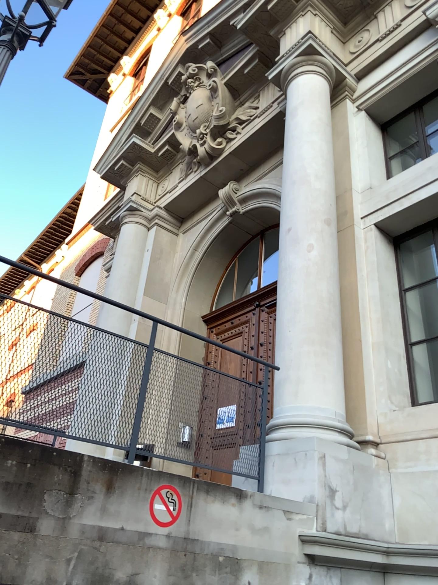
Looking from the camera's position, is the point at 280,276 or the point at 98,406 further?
the point at 280,276

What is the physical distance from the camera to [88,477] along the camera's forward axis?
2.26 meters

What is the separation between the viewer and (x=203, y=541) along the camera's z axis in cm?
254

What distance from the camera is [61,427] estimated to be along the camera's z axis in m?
2.67

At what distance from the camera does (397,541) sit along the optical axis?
327 centimetres

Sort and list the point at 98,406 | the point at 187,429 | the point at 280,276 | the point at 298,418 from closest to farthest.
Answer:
the point at 98,406
the point at 187,429
the point at 298,418
the point at 280,276

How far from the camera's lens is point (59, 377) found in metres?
2.77

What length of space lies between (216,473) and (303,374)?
3.68 ft

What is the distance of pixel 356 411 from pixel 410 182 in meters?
2.16

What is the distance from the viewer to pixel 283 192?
4941 mm

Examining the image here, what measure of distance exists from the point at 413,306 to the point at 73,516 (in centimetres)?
374

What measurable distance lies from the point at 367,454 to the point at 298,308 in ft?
4.26

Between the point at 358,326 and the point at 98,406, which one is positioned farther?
the point at 358,326

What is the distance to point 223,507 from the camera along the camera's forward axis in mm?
2703

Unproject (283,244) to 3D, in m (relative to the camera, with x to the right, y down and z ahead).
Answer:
(0.62, -0.40, 4.66)

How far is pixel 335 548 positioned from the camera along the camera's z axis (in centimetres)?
302

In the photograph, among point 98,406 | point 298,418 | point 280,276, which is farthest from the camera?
point 280,276

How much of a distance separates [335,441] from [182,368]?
1278 millimetres

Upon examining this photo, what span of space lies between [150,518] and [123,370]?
3.06 ft

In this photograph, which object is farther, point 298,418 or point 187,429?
point 298,418

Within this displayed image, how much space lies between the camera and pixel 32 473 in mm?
2109

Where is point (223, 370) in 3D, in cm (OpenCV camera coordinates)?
(4, 62, 359)

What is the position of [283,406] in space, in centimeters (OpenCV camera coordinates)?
(52, 96, 384)
